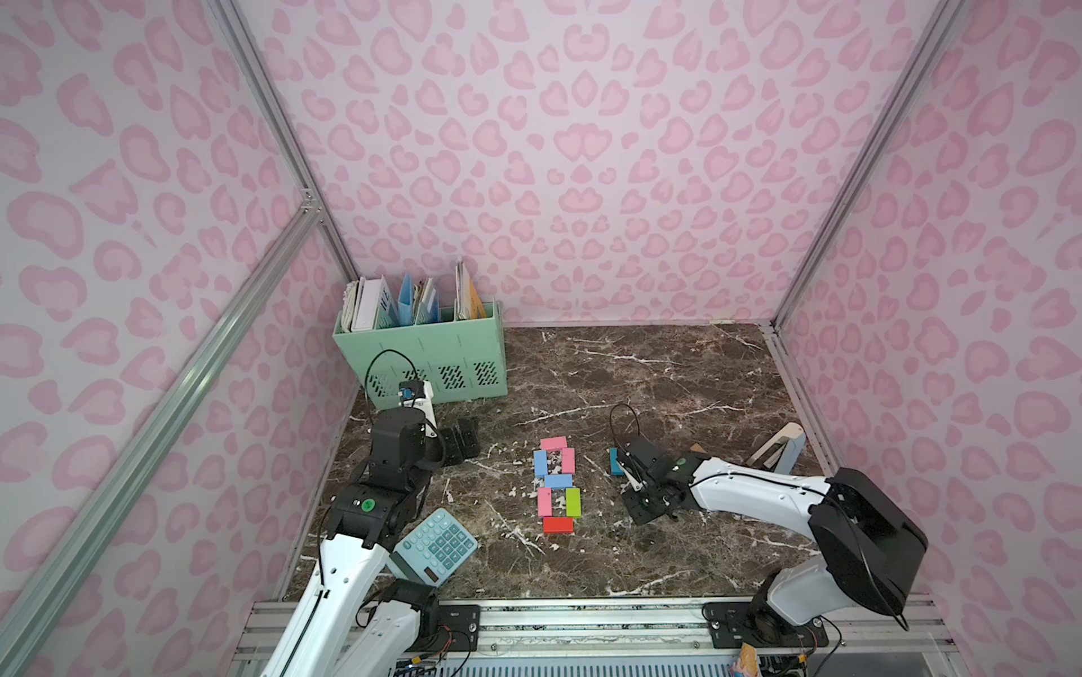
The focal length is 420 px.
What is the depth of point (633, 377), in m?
1.12
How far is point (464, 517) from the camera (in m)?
0.88
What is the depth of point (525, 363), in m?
1.16
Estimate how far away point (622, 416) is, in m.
1.04
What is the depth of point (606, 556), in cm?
83.3
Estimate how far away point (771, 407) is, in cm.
105.2
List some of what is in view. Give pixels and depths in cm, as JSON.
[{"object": "dark brown block", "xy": [632, 440], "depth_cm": 72.4}, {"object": "green block", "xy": [573, 496], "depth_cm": 90.3}, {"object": "red block", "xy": [554, 524], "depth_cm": 86.7}, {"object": "teal calculator", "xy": [434, 550], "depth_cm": 82.0}, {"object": "mint green file organizer", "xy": [463, 358], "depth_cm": 95.4}]
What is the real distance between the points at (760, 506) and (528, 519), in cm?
49.3
